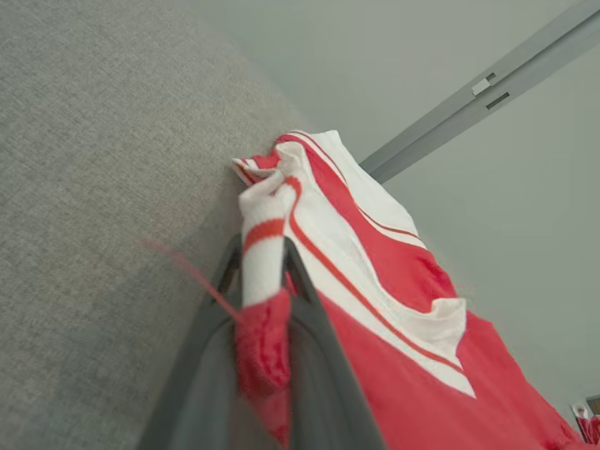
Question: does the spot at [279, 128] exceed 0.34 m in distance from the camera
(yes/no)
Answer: No.

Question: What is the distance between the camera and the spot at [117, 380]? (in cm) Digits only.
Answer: 10.4

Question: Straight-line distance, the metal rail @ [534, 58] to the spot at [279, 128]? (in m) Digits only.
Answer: 0.472

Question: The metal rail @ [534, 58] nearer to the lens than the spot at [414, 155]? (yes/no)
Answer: Yes.

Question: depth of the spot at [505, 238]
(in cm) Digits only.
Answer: 74.0

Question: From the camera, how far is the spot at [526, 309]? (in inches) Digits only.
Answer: 33.2

